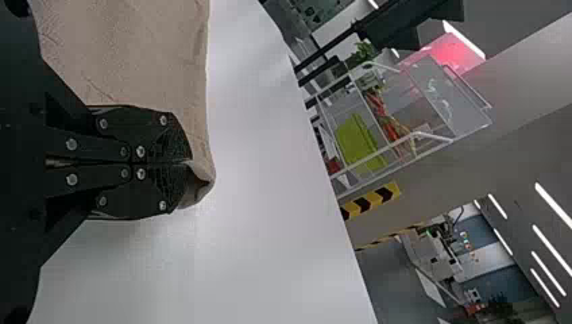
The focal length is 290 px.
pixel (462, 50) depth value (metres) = 2.67
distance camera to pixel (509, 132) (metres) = 1.94
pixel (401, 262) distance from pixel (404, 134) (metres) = 4.36
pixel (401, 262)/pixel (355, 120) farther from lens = pixel (401, 262)
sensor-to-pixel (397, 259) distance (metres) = 5.09
